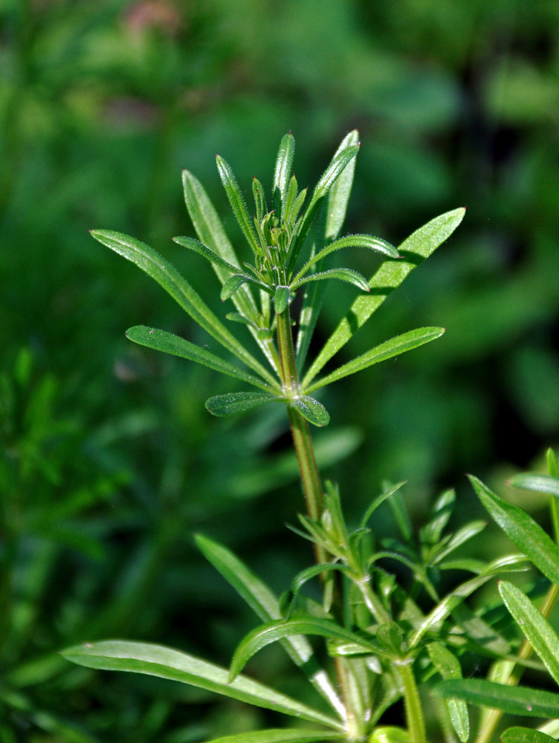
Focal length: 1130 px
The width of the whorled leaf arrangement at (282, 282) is 59 mm.
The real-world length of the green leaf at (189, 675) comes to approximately 47 mm.
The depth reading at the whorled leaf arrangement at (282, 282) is 183 mm.
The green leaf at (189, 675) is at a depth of 188 mm.
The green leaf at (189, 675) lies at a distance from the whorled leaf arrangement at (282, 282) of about 67 mm.
